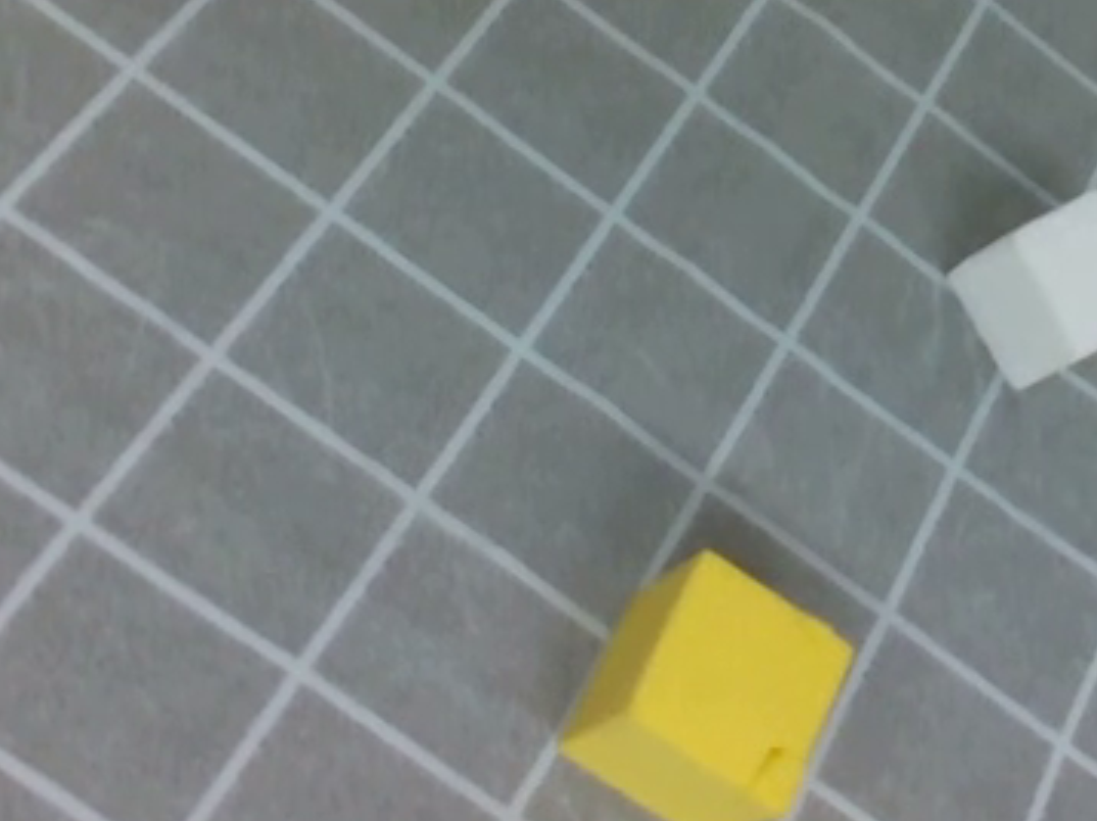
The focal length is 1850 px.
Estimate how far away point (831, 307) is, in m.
0.425
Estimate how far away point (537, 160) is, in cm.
40.7
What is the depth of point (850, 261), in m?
0.432
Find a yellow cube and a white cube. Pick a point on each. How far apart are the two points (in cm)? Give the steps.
Yellow cube: pixel (709, 699), depth ≈ 33.5 cm
White cube: pixel (1064, 286), depth ≈ 41.9 cm
Difference in the image plane ≈ 10.4 cm
Depth difference = 41.9 − 33.5 = 8.4 cm
Straight-line distance = √(difference in the image plane² + depth difference²) = √(10.4² + 8.4²) = 13.4 cm
